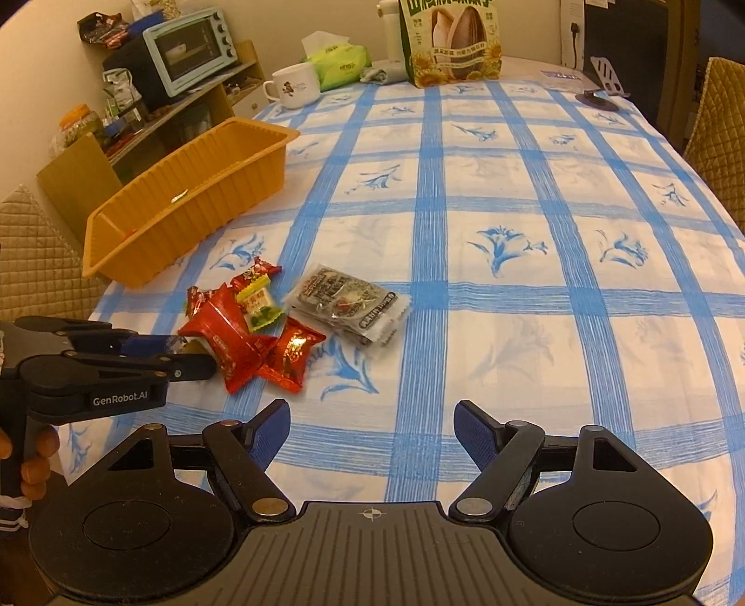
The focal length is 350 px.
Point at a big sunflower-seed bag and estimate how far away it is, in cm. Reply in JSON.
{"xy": [451, 38], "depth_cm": 46.6}
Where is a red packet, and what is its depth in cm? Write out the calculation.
Pixel: (285, 362)
Endpoints: (277, 385), (307, 326)
Apparent size = √((307 − 277)² + (385 − 326)²) = 66 px
True size ≈ 4.4 cm
Depth = focal length × true size ÷ apparent size = 350 × 4.4 ÷ 66 = 23.3 cm
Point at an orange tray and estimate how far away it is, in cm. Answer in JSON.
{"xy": [153, 228], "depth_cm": 28.7}
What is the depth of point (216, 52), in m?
0.97
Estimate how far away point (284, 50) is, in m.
1.08
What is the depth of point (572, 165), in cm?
32.5
